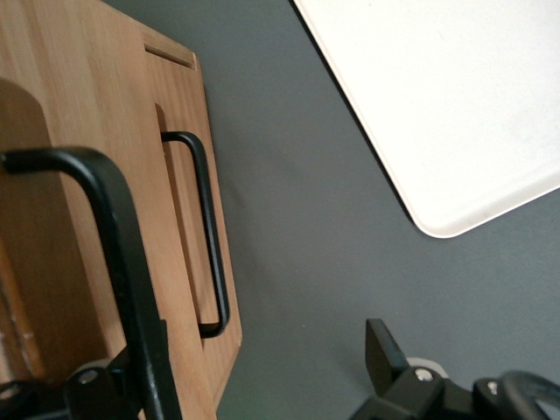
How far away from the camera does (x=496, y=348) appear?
39.9 cm

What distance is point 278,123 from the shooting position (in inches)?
14.23

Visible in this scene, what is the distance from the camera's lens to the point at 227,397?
1.541 ft

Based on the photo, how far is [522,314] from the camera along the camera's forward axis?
384 millimetres

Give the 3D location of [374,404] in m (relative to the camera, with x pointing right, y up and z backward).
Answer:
(0.021, -0.045, -0.077)

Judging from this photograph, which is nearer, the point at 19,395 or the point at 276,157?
the point at 19,395

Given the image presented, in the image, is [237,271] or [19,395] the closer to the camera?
[19,395]

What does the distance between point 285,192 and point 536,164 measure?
0.853 ft

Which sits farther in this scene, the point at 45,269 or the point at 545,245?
the point at 545,245

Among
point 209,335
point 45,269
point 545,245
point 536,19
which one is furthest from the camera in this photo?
point 545,245

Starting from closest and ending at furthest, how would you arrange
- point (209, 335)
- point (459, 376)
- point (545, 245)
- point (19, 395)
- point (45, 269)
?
point (19, 395) → point (45, 269) → point (209, 335) → point (545, 245) → point (459, 376)

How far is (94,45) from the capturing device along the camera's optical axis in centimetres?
15.9

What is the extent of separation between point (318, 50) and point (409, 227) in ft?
0.69

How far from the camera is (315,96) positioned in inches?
13.74

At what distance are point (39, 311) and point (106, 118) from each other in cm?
9.2

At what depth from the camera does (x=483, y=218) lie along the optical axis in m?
0.36

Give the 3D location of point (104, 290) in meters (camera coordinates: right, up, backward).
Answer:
(-0.079, -0.035, -0.147)

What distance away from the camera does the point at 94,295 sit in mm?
140

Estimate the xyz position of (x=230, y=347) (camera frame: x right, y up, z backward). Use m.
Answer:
(-0.061, -0.156, -0.380)

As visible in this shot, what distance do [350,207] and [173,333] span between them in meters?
0.24

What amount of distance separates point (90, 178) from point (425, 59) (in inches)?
13.00

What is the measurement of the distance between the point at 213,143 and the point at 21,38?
254 mm

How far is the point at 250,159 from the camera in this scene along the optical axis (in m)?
0.38
